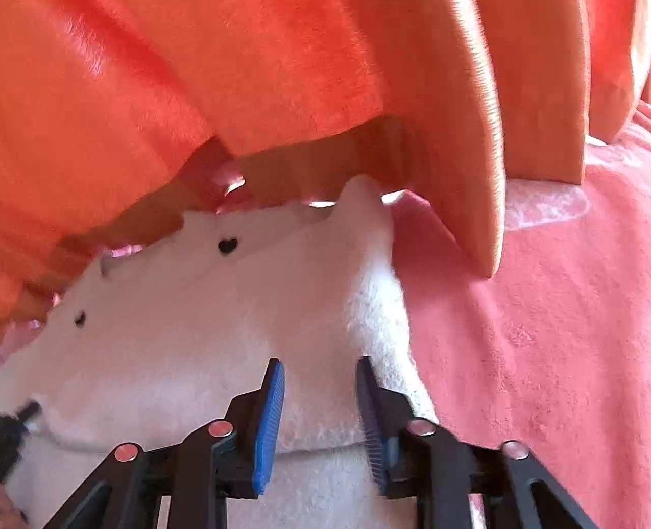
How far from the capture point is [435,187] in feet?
0.662

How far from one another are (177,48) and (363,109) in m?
0.136

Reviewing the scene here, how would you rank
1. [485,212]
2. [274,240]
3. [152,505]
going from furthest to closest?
[274,240] → [485,212] → [152,505]

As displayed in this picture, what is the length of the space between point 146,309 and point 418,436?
252 millimetres

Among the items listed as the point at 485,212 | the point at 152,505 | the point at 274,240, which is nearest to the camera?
the point at 152,505

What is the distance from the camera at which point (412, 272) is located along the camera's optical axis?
209 millimetres

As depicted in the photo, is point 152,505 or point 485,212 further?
point 485,212

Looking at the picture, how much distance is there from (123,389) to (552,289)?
313 mm

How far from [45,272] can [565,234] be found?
538 mm

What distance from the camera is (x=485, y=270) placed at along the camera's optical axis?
187 mm

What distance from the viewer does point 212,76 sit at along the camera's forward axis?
0.180 meters

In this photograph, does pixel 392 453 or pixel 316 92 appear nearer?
pixel 392 453

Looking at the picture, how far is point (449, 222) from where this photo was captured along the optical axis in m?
0.205

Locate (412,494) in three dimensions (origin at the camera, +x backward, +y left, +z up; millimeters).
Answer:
(-64, -23, -59)

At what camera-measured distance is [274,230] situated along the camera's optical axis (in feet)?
0.838

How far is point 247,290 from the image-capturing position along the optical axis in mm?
221

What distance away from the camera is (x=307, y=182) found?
25.5 cm

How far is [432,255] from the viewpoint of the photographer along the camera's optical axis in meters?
0.214

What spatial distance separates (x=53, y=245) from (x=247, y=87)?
0.301 metres

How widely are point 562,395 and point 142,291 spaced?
0.334 m

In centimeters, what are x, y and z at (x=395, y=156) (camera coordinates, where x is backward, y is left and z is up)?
(-22.7, -5.3, 8.2)

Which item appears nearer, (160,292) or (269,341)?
(269,341)

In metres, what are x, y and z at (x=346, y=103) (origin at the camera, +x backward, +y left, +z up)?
(-0.195, -0.014, 0.109)
